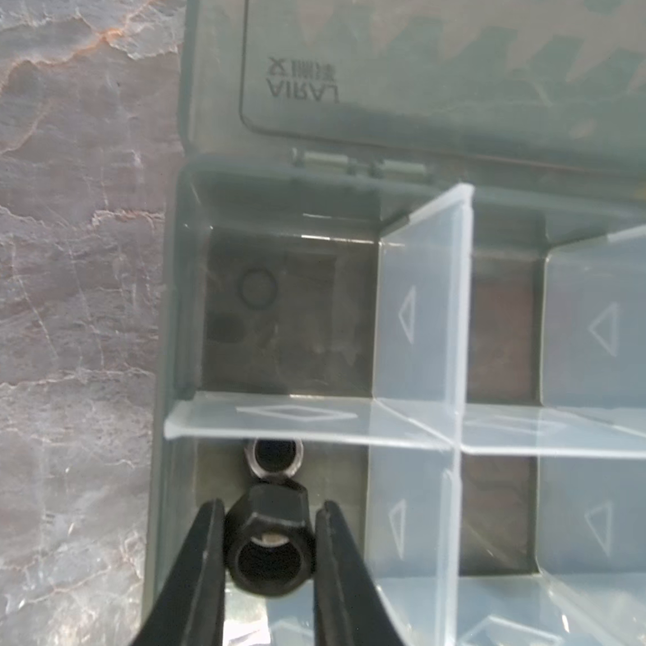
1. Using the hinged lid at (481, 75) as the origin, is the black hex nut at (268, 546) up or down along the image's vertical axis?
Down.
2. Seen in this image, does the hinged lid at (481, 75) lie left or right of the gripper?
Right.
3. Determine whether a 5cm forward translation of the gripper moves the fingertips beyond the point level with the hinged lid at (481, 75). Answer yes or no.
No.
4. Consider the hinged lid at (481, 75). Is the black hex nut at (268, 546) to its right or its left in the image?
Left.
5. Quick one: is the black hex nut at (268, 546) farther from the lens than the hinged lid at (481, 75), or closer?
Closer.
